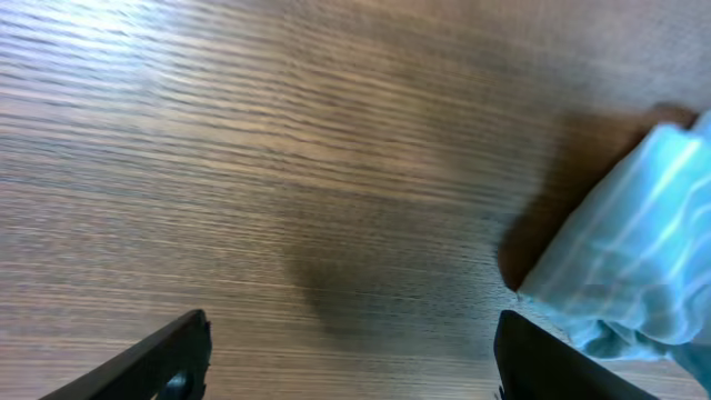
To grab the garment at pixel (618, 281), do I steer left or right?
Right
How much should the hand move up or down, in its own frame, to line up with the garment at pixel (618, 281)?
0.8 inches down
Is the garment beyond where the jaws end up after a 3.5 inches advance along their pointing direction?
No
